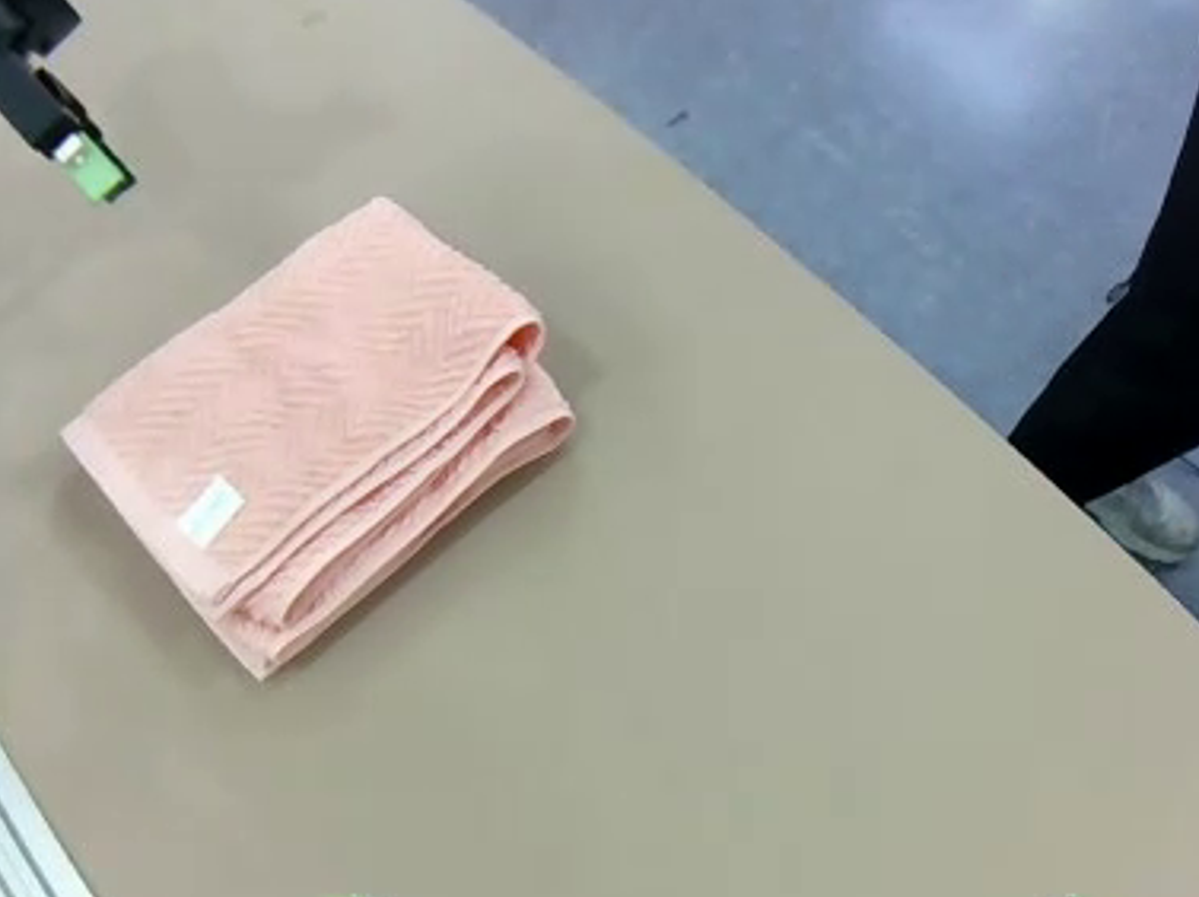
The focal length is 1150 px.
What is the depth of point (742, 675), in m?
0.648
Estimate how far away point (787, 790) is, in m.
0.626
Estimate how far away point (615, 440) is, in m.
0.702
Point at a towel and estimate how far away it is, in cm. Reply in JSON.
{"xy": [284, 453], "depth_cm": 62.6}
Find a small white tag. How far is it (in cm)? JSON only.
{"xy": [208, 516], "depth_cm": 61.3}
